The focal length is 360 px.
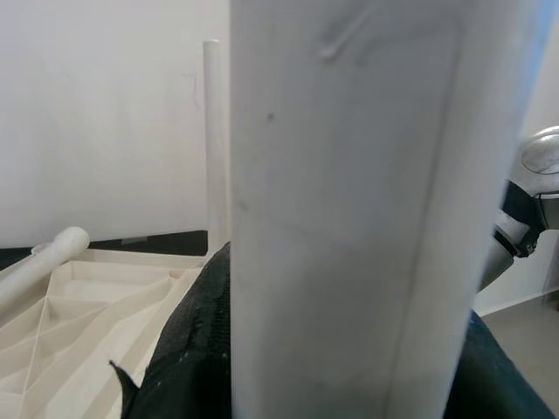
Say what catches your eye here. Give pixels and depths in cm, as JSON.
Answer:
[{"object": "held leg", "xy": [368, 209], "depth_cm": 5.4}]

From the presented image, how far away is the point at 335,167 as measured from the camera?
5.2 centimetres

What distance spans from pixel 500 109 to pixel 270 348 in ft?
0.17

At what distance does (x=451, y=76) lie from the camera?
48 mm

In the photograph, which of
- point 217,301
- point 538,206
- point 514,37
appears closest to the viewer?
point 514,37

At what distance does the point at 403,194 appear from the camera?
0.173 feet

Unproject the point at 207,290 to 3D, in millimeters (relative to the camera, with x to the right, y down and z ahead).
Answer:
(-15, 16, 72)

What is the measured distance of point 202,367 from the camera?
0.200 ft

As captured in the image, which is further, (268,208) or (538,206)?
(538,206)

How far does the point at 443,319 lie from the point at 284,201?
0.113ft

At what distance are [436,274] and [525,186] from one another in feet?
0.86

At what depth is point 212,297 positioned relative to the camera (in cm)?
6.9

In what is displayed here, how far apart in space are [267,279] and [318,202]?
0.65 inches

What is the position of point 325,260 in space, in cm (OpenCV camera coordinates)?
(0.7, 0.8, 5.7)

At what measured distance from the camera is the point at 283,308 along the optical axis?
0.06m

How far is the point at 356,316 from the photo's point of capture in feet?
0.19

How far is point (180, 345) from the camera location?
64 mm

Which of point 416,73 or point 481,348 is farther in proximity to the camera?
point 481,348
